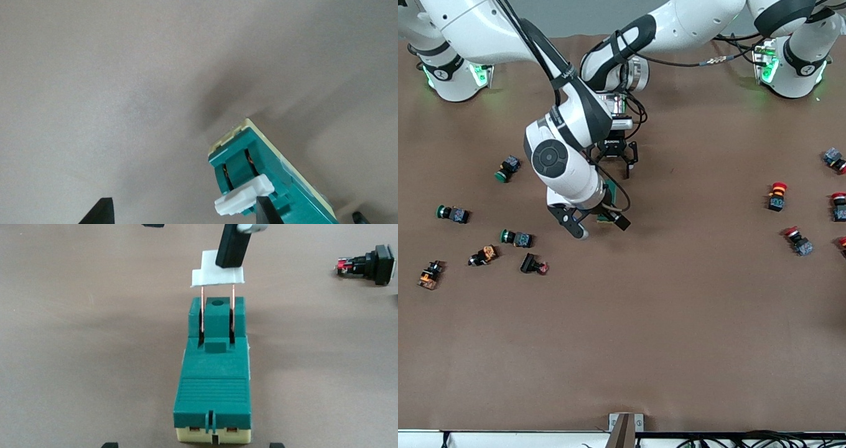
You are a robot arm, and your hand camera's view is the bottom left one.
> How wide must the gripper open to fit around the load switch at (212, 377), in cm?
About 4.4 cm across.
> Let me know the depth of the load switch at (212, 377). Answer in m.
It's roughly 0.167 m from the lens.
